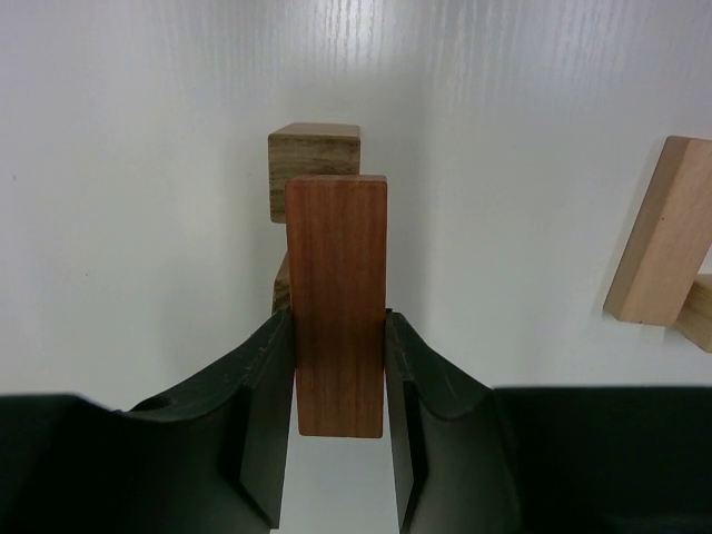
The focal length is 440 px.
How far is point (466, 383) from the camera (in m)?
0.084
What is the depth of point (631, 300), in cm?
21.1
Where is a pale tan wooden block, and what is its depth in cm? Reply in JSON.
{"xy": [305, 147], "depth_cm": 14.2}
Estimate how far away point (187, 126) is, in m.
0.190
